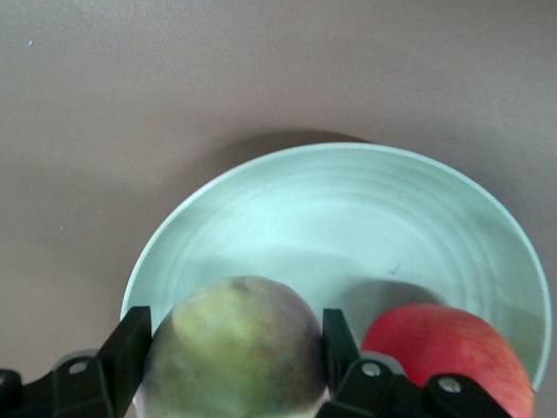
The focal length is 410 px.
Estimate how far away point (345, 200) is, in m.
0.216
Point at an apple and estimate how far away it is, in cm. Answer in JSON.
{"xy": [434, 339], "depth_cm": 18.8}
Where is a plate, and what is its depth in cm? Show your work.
Position in the image: (367, 228)
Edge pixels: (164, 221), (545, 281)
Size in the image = √((545 - 164)² + (281 - 221)²) = 386 px
Real size ≈ 19.3 cm
Depth = focal length × real size / size in the image = 410 × 19.3 / 386 = 20.5 cm
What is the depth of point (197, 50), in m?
0.203
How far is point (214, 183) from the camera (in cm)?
19.3
